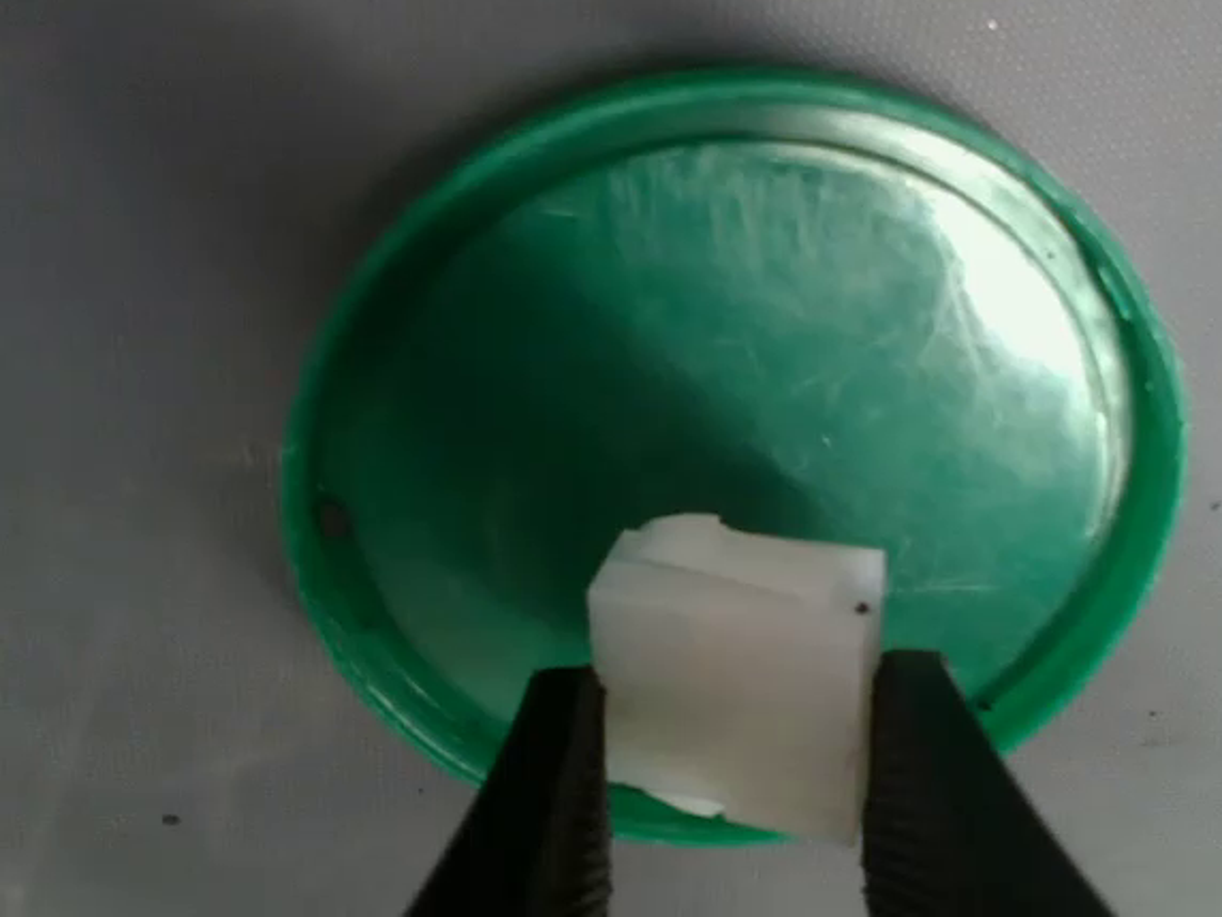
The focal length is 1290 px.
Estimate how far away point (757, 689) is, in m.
0.116
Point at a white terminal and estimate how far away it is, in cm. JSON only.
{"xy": [738, 700], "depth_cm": 11.7}
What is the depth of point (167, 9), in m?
0.107
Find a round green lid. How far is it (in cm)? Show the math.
Position in the image: (729, 407)
Edge pixels: (284, 442), (1180, 391)
Size in pixels = sqrt((1180 - 284)^2 + (442 - 391)^2) = 897 px
Real size: about 8.6 cm
Depth = focal length * real size / size in pixels = 1290 * 8.6 / 897 = 12.4 cm
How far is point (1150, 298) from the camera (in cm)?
12.7
